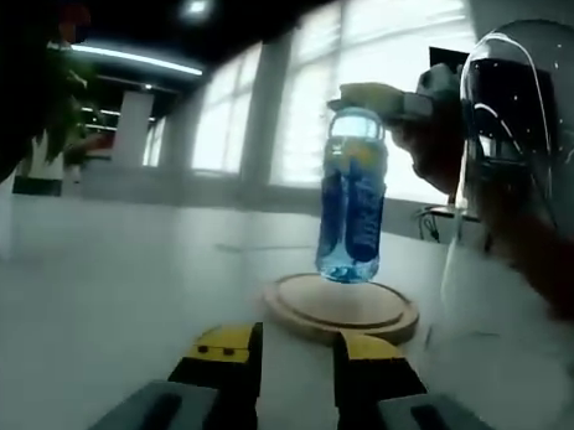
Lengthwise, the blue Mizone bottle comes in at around 0.18 m.
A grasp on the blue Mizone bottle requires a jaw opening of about 0.06 m.
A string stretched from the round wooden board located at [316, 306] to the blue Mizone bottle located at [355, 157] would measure 0.15 m.
